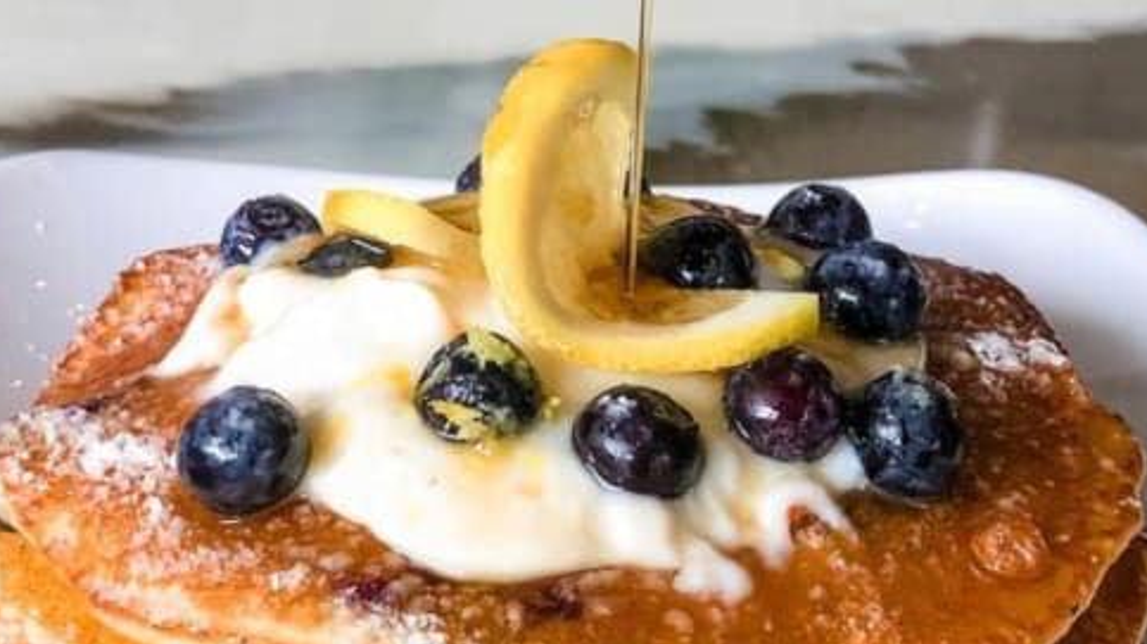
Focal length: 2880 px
Camera-to-lemon slice @ 587,231 range? I need it in metres. Leave out the unit. Answer: 0.309
Give an estimate of the distance between the lemon slice @ 587,231 and pixel 117,597. I need it in metres. Leave out the unit. Answer: 0.065
Based on this photo, what's the distance between pixel 345,433 and pixel 174,630? I need it in metres. Leave out the unit. Answer: 0.027
camera to pixel 276,462 distance pls
I need it in metres. Leave out the unit. Answer: 0.288
distance from camera to pixel 174,630? I need it in metres. Leave out the unit. Answer: 0.285
